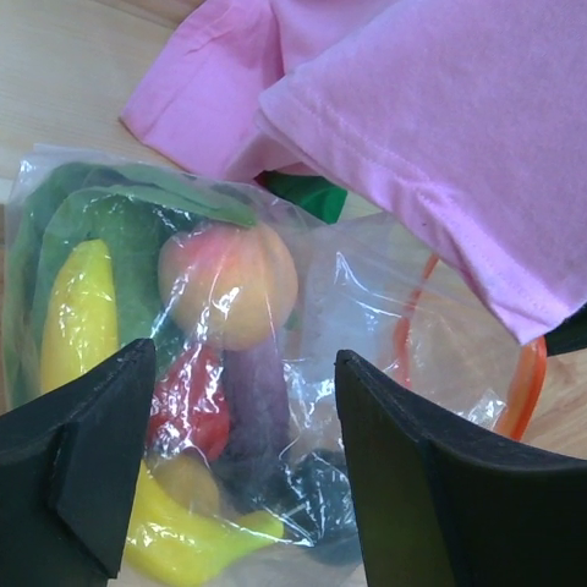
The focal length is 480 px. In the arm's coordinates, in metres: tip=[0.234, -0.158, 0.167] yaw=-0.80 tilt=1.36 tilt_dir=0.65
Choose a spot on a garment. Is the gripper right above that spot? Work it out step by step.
Garment: pixel (434, 136)
Where the gripper would land: (109, 432)
Error right in the image ≈ 0.048 m
Error up in the image ≈ 0.076 m
Image right, in the arm's axes = (cos(yaw), sin(yaw)) = (cos(-0.80), sin(-0.80)) = (0.697, -0.717)
Image up, in the arm's axes = (-sin(yaw), cos(yaw)) = (0.717, 0.697)
Move = error right × image right + error up × image up = 0.048 × (0.697, -0.717) + 0.076 × (0.717, 0.697) = (0.088, 0.019) m
Goal = tip + move = (0.234, -0.158) + (0.088, 0.019) = (0.322, -0.139) m
Length of the move = √(0.088² + 0.019²) = 0.090 m
Lined up (within 0.02 m)? 0.090 ≥ 0.02, so no
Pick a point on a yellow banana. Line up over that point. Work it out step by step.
Yellow banana: pixel (81, 321)
Where the gripper would land: (109, 432)
Error right in the image ≈ -0.041 m
Error up in the image ≈ 0.025 m
Image right, in the arm's axes = (cos(yaw), sin(yaw)) = (cos(-0.80), sin(-0.80)) = (0.697, -0.717)
Image up, in the arm's axes = (-sin(yaw), cos(yaw)) = (0.717, 0.697)
Move = error right × image right + error up × image up = -0.041 × (0.697, -0.717) + 0.025 × (0.717, 0.697) = (-0.011, 0.047) m
Goal = tip + move = (0.234, -0.158) + (-0.011, 0.047) = (0.223, -0.111) m
Length of the move = √((-0.011)² + 0.047²) = 0.048 m
Lined up before moving (within 0.02 m)? 0.048 ≥ 0.02, so no
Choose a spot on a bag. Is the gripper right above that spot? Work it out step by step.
Bag: pixel (361, 307)
Where the gripper would land: (109, 432)
Error right in the image ≈ 0.080 m
Error up in the image ≈ 0.048 m
Image right, in the arm's axes = (cos(yaw), sin(yaw)) = (cos(-0.80), sin(-0.80)) = (0.697, -0.717)
Image up, in the arm's axes = (-sin(yaw), cos(yaw)) = (0.717, 0.697)
Move = error right × image right + error up × image up = 0.080 × (0.697, -0.717) + 0.048 × (0.717, 0.697) = (0.090, -0.024) m
Goal = tip + move = (0.234, -0.158) + (0.090, -0.024) = (0.324, -0.182) m
Length of the move = √(0.090² + (-0.024)²) = 0.093 m
Lined up (within 0.02 m)? 0.093 ≥ 0.02, so no
